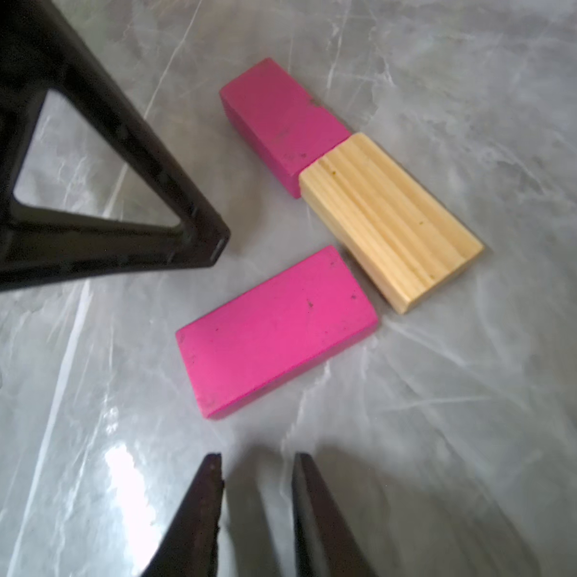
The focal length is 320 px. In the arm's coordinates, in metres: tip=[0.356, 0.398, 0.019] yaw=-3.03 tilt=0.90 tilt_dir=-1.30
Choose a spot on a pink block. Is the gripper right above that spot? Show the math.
Pink block: pixel (296, 319)
Where the gripper would land: (263, 471)
Gap right in the image ~ 0.013 m
Gap up in the image ~ 0.040 m
Image right, in the arm's axes = (cos(yaw), sin(yaw)) = (cos(-3.03), sin(-3.03)) = (-0.994, -0.111)
Image up, in the arm's axes = (-sin(yaw), cos(yaw)) = (0.111, -0.994)
Move = gap right * image right + gap up * image up = 0.013 * (-0.994, -0.111) + 0.040 * (0.111, -0.994) = (-0.008, -0.041) m
Goal = tip + move = (0.356, 0.398) + (-0.008, -0.041) = (0.348, 0.357) m
Distance to move = sqrt((-0.008)**2 + (-0.041)**2) = 0.042 m
Lined up (within 0.02 m)? 0.042 >= 0.02, so no
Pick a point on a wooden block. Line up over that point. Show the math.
Wooden block: pixel (405, 237)
Where the gripper would land: (263, 471)
Gap right in the image ~ 0.048 m
Gap up in the image ~ 0.064 m
Image right, in the arm's axes = (cos(yaw), sin(yaw)) = (cos(-3.03), sin(-3.03)) = (-0.994, -0.111)
Image up, in the arm's axes = (-sin(yaw), cos(yaw)) = (0.111, -0.994)
Move = gap right * image right + gap up * image up = 0.048 * (-0.994, -0.111) + 0.064 * (0.111, -0.994) = (-0.041, -0.069) m
Goal = tip + move = (0.356, 0.398) + (-0.041, -0.069) = (0.315, 0.329) m
Distance to move = sqrt((-0.041)**2 + (-0.069)**2) = 0.080 m
Lined up before the move (within 0.02 m)? 0.080 >= 0.02, so no
